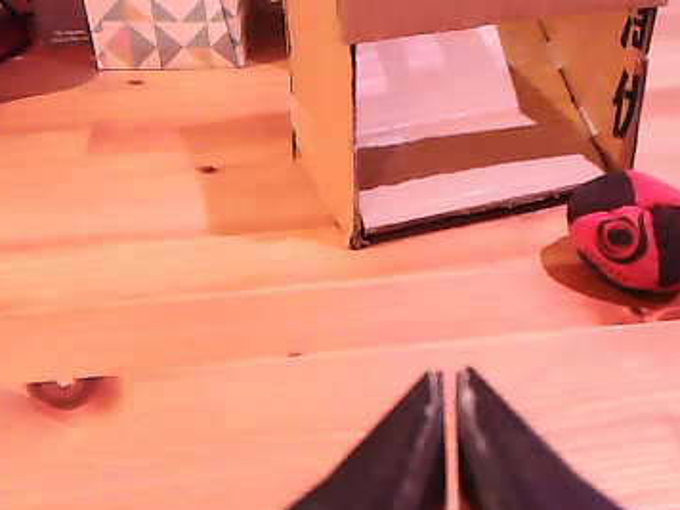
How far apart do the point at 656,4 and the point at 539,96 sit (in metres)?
0.083

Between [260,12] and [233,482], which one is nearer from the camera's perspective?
[233,482]

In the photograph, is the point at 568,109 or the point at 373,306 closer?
the point at 373,306

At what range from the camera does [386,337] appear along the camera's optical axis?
1.149ft

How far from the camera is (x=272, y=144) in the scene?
1.639 feet

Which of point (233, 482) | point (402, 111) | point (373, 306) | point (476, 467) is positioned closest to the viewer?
point (476, 467)

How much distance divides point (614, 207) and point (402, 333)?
4.12 inches

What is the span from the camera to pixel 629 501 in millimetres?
283

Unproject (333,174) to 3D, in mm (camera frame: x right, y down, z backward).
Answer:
(-3, -39, -416)

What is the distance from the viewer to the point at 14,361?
359 mm

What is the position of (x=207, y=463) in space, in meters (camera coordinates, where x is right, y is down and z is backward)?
(-0.045, 0.072, -0.309)

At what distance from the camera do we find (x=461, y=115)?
0.441m

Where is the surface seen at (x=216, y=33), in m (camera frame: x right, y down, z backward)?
(-0.084, -0.153, -0.595)

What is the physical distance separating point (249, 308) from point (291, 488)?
0.322ft

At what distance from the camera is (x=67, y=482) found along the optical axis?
30.7cm

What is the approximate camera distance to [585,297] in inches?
14.30

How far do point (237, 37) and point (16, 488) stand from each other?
1.214ft

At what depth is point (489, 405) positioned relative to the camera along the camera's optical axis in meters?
0.114

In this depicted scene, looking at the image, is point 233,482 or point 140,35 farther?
point 140,35

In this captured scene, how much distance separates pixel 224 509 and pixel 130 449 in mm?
45

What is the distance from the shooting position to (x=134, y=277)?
40.0 cm

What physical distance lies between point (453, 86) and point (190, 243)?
154 mm

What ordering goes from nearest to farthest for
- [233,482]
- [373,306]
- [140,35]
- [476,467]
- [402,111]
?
1. [476,467]
2. [233,482]
3. [373,306]
4. [402,111]
5. [140,35]
